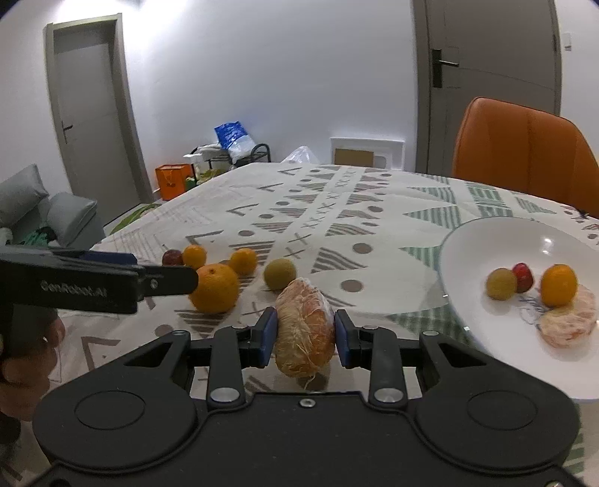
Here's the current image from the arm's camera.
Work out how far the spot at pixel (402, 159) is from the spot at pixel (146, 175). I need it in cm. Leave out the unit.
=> 232.6
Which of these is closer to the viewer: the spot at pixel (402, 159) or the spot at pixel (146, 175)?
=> spot at pixel (402, 159)
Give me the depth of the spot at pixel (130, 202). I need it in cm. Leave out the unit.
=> 239.4
